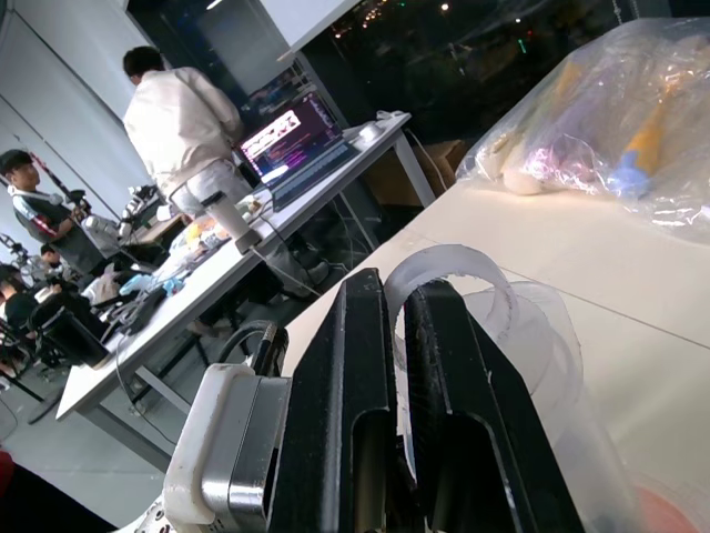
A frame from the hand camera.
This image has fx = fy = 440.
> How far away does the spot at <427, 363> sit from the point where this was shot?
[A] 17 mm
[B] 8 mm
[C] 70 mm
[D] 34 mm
[C] 70 mm
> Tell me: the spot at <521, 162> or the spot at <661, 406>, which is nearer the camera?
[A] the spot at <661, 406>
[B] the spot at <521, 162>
[A] the spot at <661, 406>
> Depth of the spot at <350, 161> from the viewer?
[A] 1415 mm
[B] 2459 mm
[A] 1415 mm
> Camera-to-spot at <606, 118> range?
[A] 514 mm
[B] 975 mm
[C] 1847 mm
[A] 514 mm
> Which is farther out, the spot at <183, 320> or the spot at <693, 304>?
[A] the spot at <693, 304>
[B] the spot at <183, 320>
[B] the spot at <183, 320>
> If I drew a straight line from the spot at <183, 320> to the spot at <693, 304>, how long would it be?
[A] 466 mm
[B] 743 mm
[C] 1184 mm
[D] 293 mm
[C] 1184 mm
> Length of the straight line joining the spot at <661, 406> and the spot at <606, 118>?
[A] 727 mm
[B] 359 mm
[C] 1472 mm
[B] 359 mm
